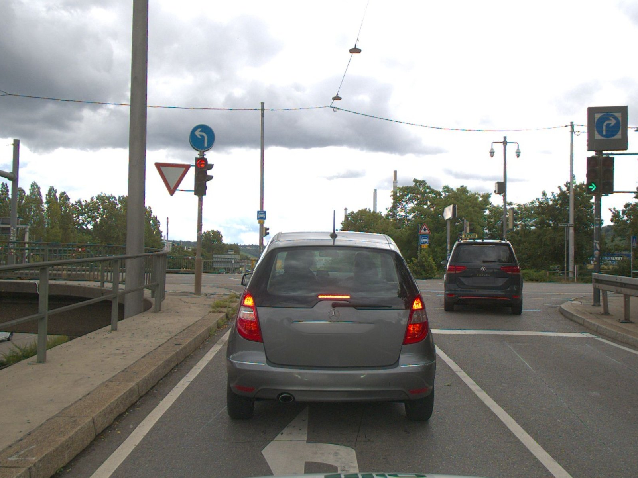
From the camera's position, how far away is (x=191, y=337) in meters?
8.73

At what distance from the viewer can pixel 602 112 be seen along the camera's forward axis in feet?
49.8

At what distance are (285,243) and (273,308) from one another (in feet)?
1.66

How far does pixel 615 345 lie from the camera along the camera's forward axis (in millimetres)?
9720

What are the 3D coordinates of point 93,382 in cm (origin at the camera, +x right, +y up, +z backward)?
(-205, -125, -595)

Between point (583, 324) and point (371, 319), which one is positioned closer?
point (371, 319)

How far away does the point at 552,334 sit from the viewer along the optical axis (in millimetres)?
10962

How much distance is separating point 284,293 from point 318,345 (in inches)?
19.3

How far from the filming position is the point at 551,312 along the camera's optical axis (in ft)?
48.9

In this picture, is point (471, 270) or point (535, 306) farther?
point (535, 306)

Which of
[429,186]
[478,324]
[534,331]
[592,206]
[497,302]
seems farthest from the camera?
[429,186]

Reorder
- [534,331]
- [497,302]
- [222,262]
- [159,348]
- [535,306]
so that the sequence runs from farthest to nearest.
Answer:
[222,262] → [535,306] → [497,302] → [534,331] → [159,348]

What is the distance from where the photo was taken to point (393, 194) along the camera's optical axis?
251ft

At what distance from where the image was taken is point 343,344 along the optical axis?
5.04m

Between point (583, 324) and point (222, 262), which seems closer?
point (583, 324)

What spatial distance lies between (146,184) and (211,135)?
12.8 feet

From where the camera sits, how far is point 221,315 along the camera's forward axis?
11413 millimetres

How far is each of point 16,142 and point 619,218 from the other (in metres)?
45.2

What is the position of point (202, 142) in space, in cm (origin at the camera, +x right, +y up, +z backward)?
(-275, 219, -1533)

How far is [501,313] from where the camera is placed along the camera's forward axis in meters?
14.3

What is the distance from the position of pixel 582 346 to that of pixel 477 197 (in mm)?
48391

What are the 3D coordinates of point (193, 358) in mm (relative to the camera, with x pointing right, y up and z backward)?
(-1557, -1422, -8102)

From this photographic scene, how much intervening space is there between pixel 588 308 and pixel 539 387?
8.23 m
